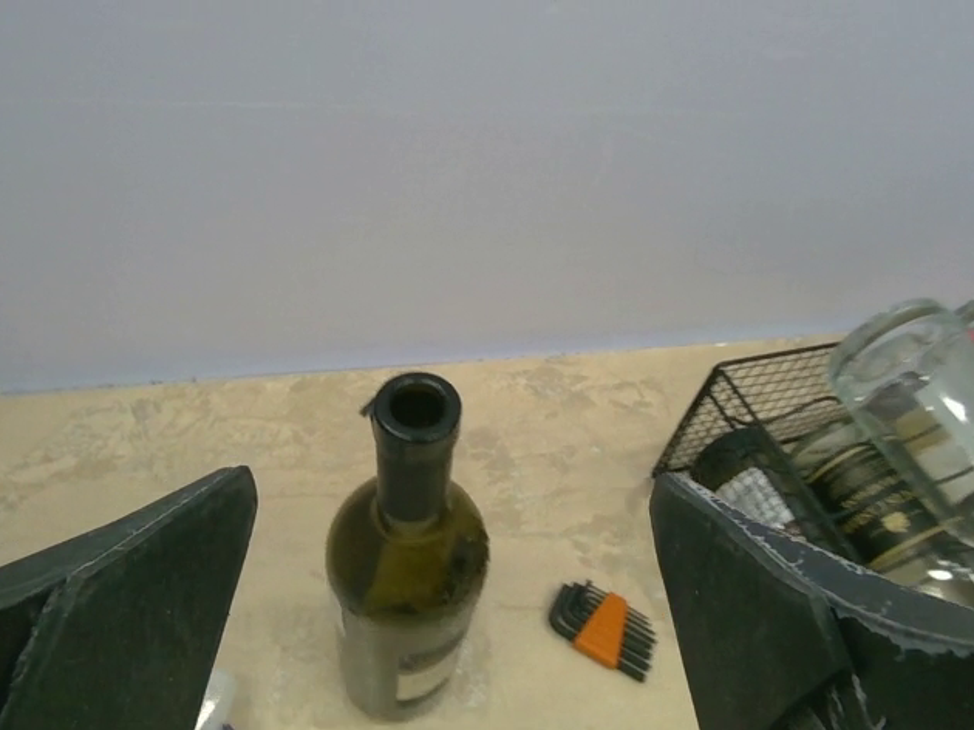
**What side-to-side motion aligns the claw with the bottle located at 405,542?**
Left by 25 millimeters

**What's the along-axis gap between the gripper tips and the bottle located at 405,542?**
50 millimeters

